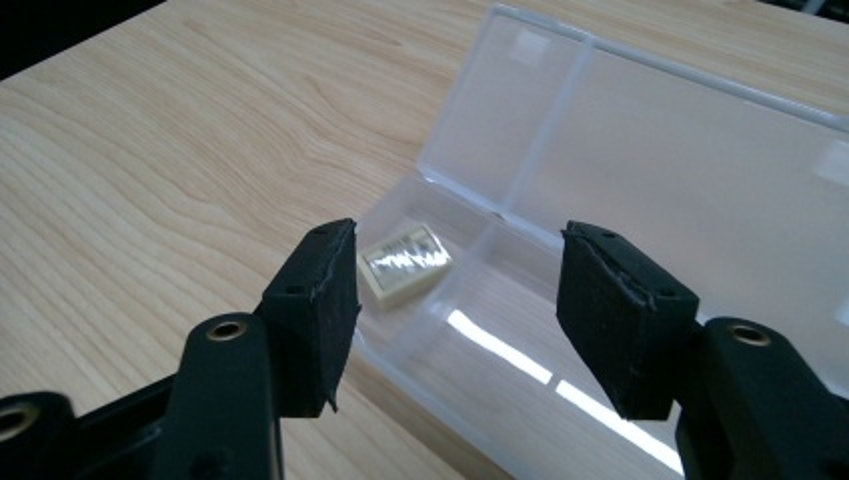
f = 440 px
7 cm wide hole, the small cream eraser pass or not
Format: JSON
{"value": true}

How far back from the lens is the box in cm? Format: JSON
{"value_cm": 15.7}

